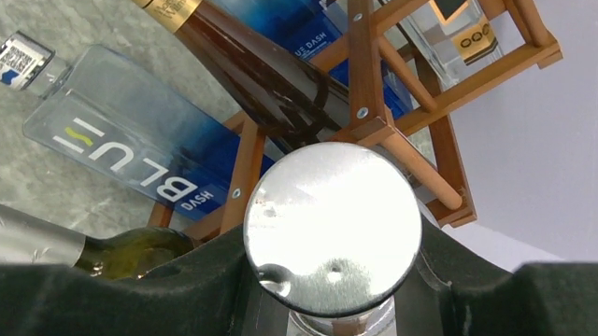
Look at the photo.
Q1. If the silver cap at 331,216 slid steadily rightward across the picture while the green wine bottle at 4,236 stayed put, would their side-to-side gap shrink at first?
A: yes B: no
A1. B: no

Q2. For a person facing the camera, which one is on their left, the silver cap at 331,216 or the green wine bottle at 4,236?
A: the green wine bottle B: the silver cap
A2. B: the silver cap

